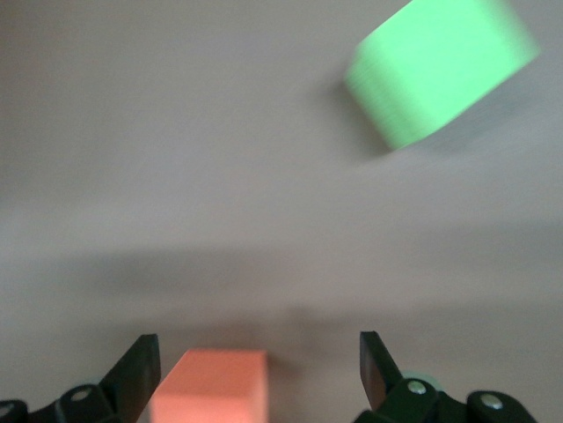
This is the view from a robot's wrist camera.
In the wrist-mounted camera's picture, how far above or below the tool's aim does the orange block appear (millimetres)?
=> 47 down
Looking down the gripper's axis, how far ahead of the tips is the green cube (millimetres)?
=> 24
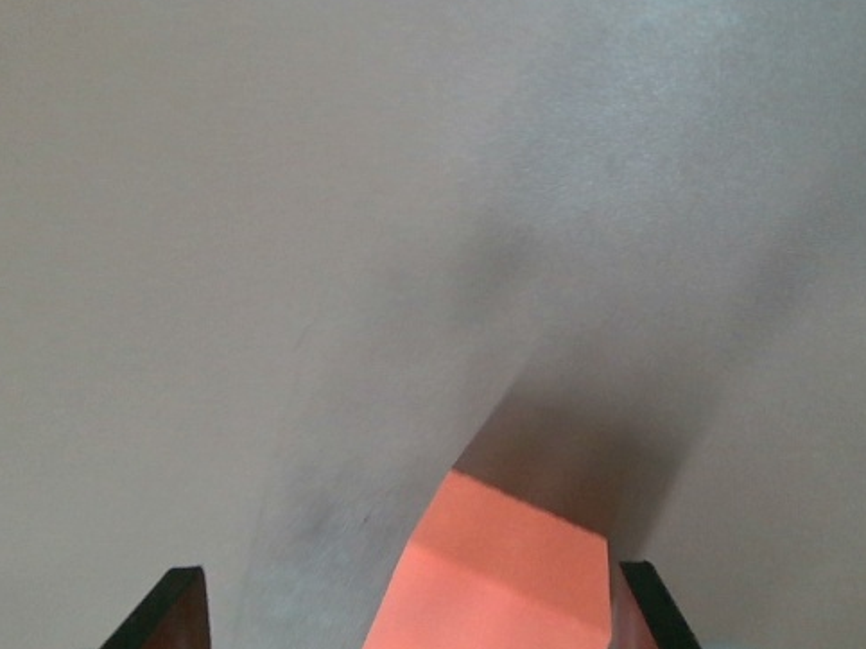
In the wrist-mounted camera's picture, how far above or below the tool's aim does the orange block at 486,640 appear (millimetres)?
=> 25 down
Looking down the gripper's axis, how far ahead of the tips is the orange block at 486,640 (millimetres)?
=> 13
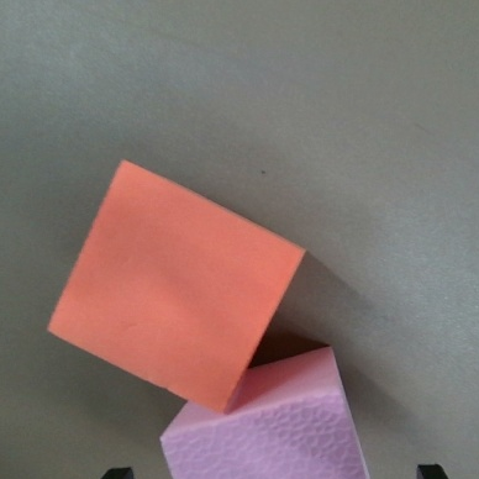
In the wrist-mounted camera's picture, how far above or below the tool's aim does the orange block at 178,283 appear (millimetres)?
=> 66 up
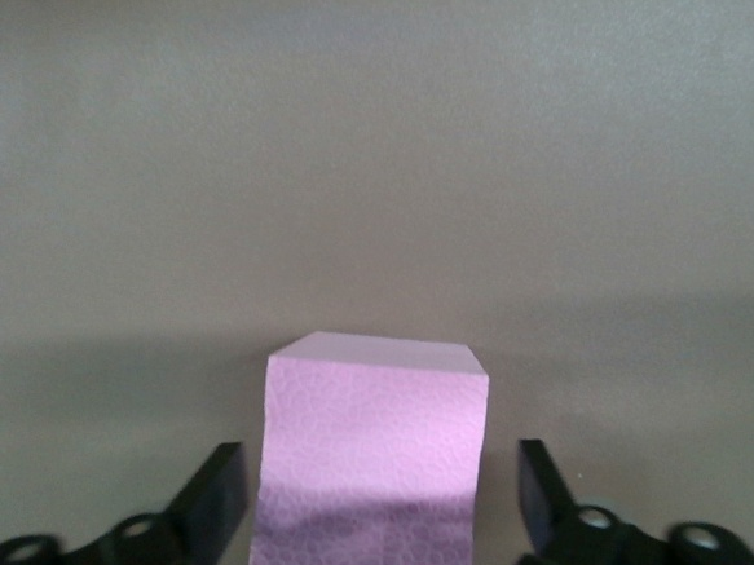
In the wrist-mounted camera's picture, how far above or below the tool's aim does the purple block appear (millimetres)?
=> 21 up
